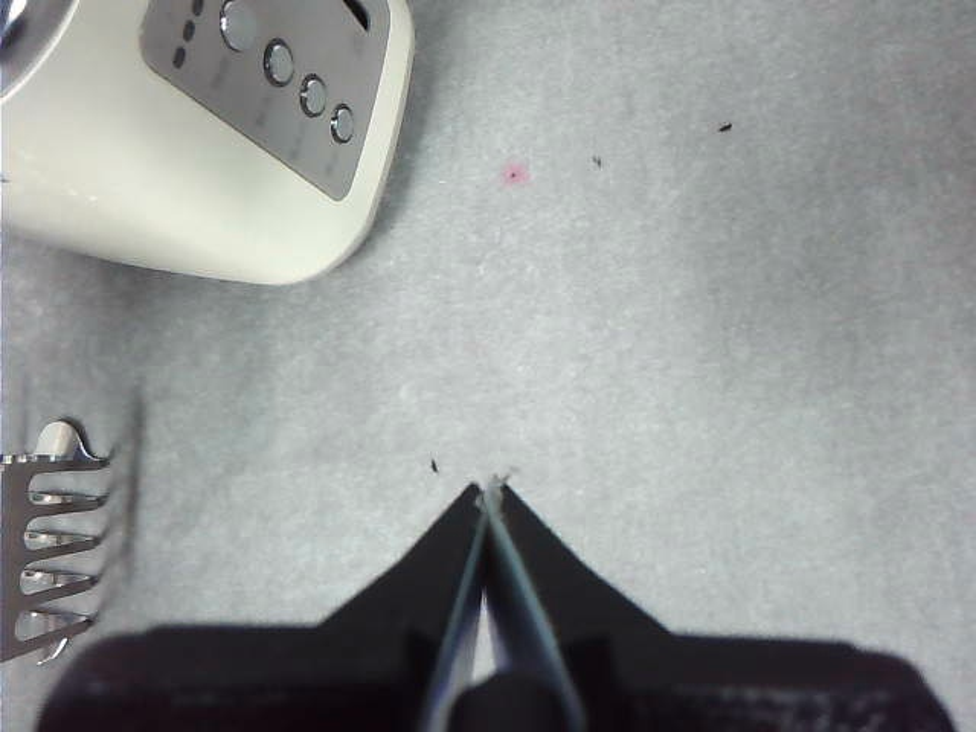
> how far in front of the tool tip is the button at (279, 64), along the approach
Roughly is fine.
0.12 meters
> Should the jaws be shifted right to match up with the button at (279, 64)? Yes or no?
No
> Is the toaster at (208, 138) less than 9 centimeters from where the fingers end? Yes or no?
No
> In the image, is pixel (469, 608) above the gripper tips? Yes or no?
No
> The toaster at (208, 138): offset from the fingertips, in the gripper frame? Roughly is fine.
0.08 meters to the left, then 0.06 meters up, then 0.09 meters forward
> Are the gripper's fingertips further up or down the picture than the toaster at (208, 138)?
Down
